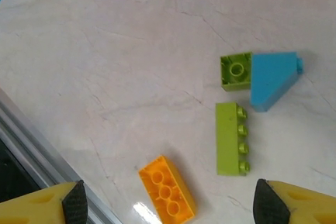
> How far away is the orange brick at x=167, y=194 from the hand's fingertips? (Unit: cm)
About 20.9cm.
